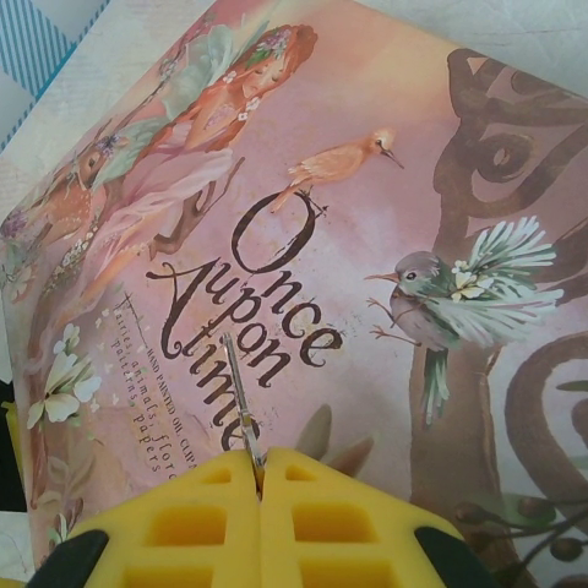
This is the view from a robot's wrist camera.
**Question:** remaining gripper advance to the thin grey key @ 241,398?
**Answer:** about 2.6 centimeters

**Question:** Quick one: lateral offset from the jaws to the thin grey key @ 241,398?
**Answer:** 0.4 centimeters to the left

